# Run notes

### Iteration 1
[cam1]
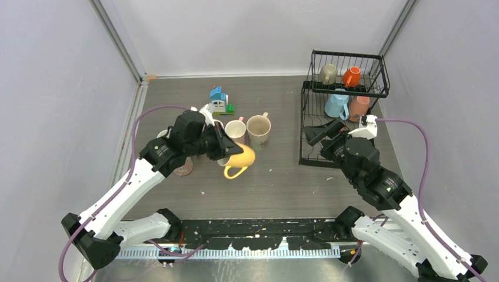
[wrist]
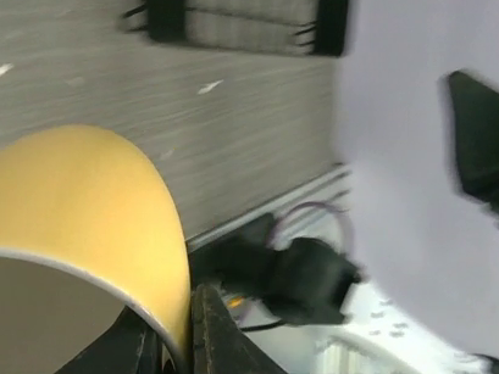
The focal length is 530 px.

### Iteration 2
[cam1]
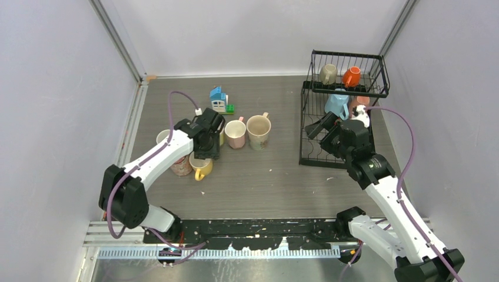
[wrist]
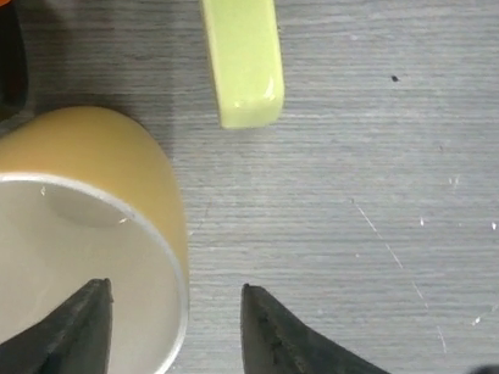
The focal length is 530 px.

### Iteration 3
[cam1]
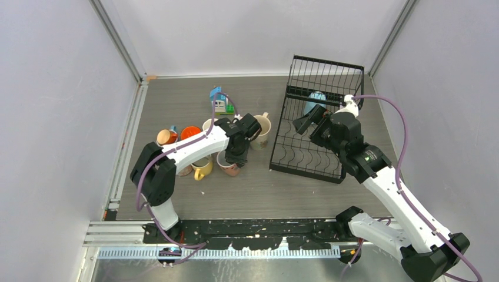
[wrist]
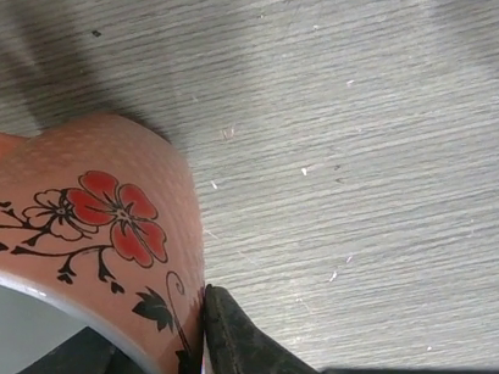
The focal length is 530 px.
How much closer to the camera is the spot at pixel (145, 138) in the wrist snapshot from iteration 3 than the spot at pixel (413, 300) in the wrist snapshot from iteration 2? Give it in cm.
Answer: 10.7 cm
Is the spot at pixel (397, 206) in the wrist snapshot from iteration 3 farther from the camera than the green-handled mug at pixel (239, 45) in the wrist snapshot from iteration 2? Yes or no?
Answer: yes
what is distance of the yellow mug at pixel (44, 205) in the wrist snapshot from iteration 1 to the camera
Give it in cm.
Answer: 10.8 cm
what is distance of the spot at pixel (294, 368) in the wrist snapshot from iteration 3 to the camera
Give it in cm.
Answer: 8.5 cm
